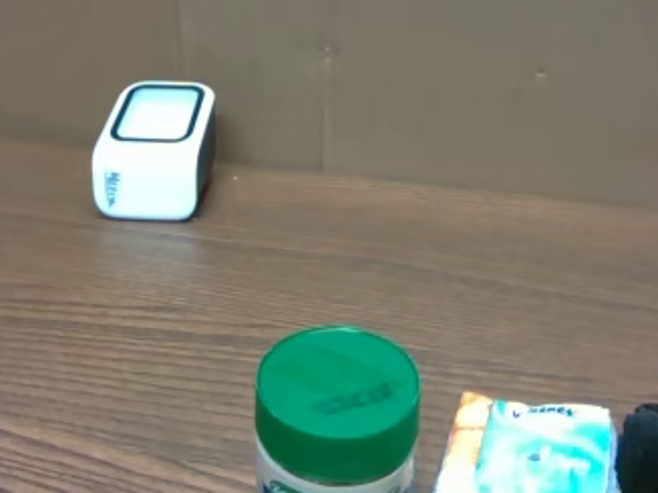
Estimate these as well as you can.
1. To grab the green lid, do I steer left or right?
The green lid? right.
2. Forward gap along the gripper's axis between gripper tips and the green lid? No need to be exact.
13 cm along the approach axis.
